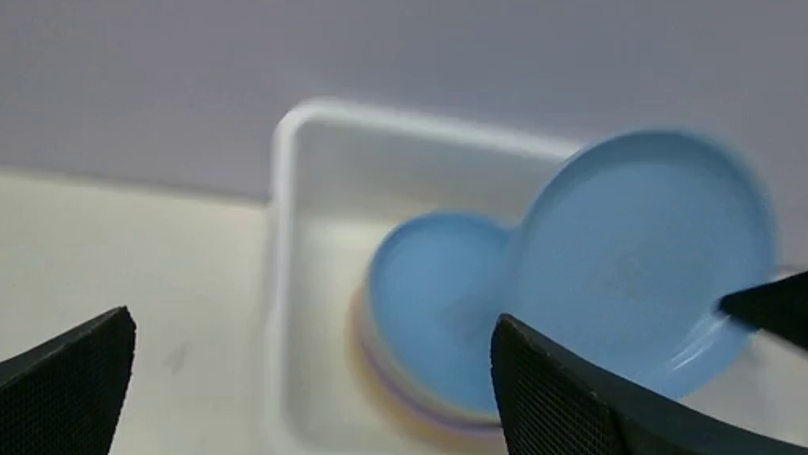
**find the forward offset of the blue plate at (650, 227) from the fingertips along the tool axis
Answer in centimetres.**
Looks like 20.8 cm.

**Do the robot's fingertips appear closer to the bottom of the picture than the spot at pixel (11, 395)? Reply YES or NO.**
NO.

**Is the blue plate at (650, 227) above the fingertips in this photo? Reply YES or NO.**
YES.

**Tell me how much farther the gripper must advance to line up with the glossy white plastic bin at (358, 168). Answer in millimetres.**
Close to 347 mm.

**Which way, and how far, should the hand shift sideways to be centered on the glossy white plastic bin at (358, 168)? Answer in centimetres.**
2.5 cm right, approximately.

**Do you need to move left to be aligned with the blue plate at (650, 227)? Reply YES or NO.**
NO

